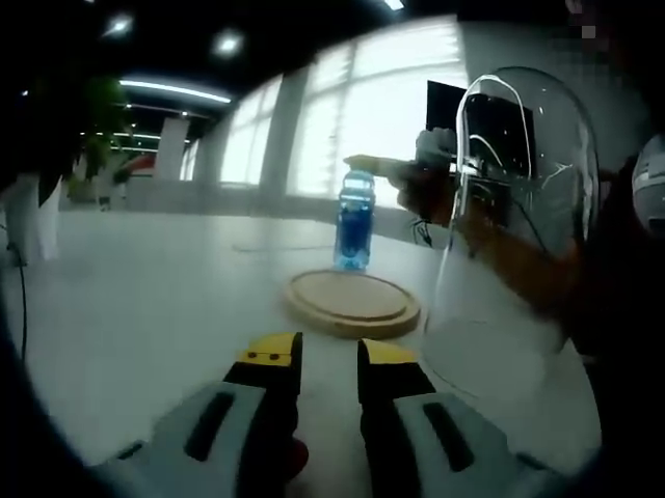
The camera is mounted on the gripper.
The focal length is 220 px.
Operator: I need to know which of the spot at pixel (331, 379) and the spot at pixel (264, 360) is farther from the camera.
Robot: the spot at pixel (331, 379)
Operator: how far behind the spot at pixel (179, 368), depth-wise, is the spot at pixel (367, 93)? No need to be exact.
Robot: 146 centimeters
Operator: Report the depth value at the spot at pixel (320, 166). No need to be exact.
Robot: 197 centimeters
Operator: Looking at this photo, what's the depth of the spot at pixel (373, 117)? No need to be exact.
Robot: 154 centimeters
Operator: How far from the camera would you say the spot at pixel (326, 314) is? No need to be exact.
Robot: 21 centimeters
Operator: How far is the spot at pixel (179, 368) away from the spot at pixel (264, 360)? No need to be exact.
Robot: 9 centimeters
